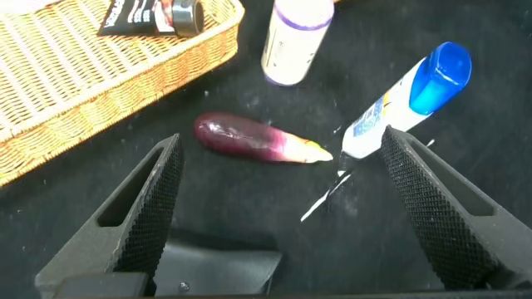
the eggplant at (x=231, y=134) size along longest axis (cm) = 17.2
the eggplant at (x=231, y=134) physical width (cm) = 3.9
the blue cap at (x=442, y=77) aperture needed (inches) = 1.5
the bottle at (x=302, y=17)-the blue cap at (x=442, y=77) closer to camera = blue cap
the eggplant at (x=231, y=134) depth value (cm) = 29.9
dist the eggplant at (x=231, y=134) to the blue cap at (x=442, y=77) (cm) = 20.1
